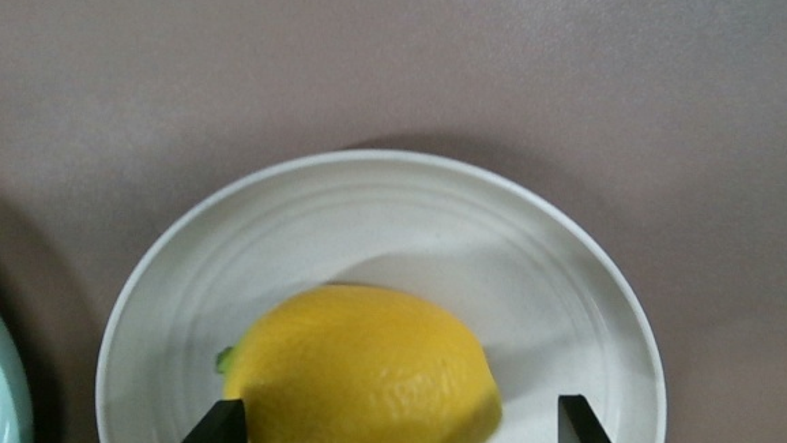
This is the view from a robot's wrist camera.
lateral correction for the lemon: 0.009 m left.
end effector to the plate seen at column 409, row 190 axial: 0.020 m.
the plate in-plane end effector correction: 0.001 m right, 0.065 m up.
